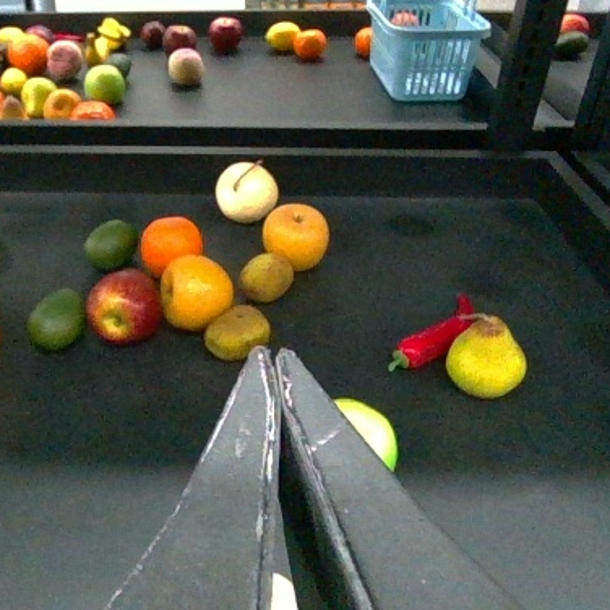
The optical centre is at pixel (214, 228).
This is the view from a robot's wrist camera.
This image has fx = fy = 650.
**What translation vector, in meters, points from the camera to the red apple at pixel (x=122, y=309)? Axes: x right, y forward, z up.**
(-0.096, 0.685, -0.085)

